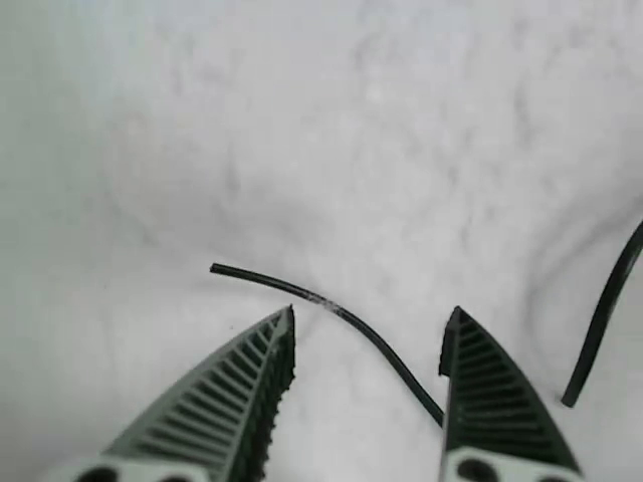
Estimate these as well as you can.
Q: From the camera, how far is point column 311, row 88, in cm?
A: About 17.0 cm.
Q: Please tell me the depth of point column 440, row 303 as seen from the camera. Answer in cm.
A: Roughly 18.3 cm.
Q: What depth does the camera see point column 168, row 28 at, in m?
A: Somewhere near 0.166 m.
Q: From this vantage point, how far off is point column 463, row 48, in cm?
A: Roughly 16.7 cm.
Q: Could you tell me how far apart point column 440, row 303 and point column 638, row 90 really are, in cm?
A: 10.8 cm
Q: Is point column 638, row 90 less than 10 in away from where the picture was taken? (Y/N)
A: Y
